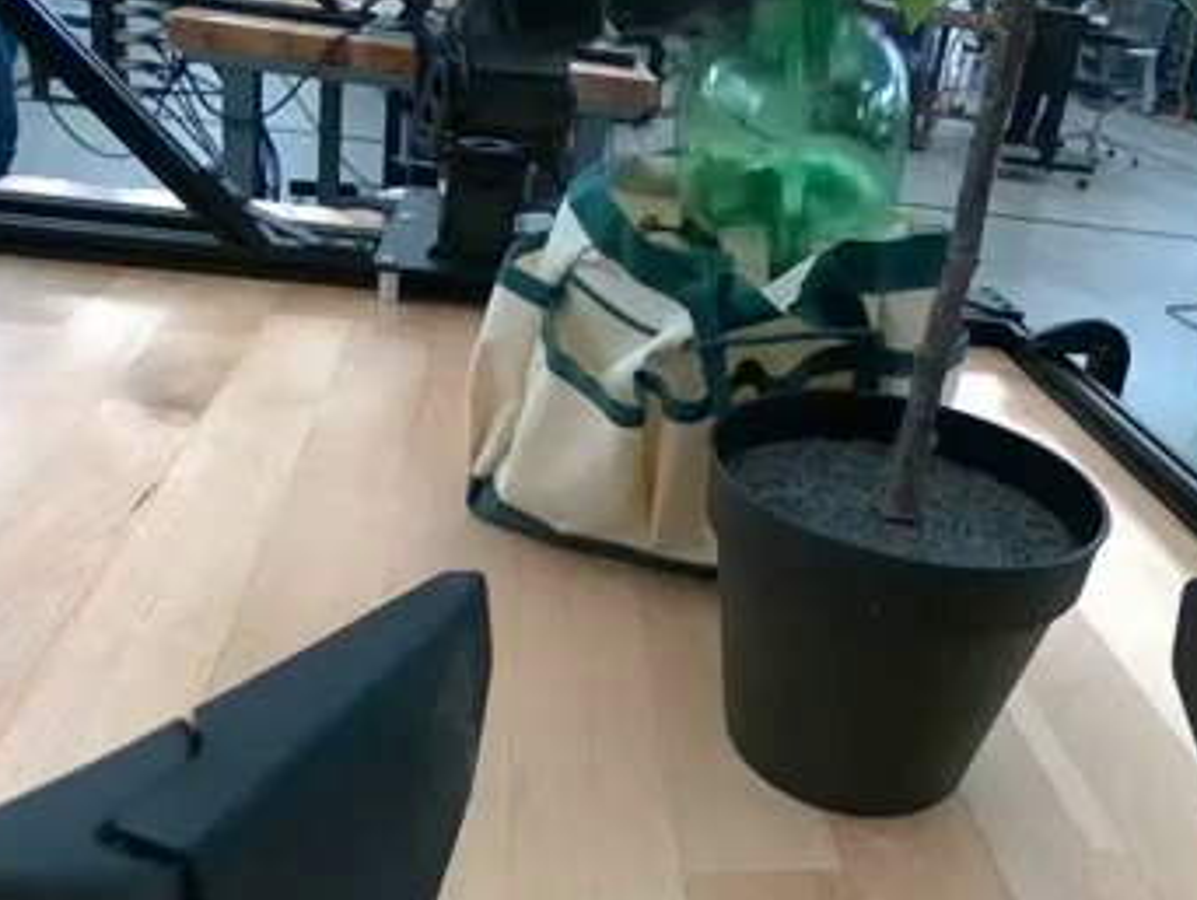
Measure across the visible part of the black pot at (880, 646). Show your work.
Actual size: about 9.9 cm
Edge pixels: (722, 604), (1072, 604)
Apparent size = 1072 - 722 = 350 px
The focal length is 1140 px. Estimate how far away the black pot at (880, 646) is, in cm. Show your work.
Distance = focal length * actual size / apparent size = 1140 * 9.9 / 350 = 32.2 cm
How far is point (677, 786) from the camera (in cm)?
33.7
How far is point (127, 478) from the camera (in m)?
0.45
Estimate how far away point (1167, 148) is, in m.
4.94
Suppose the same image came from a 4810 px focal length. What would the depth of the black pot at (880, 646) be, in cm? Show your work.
Distance = focal length * actual size / apparent size = 4810 * 9.9 / 350 = 136.1 cm
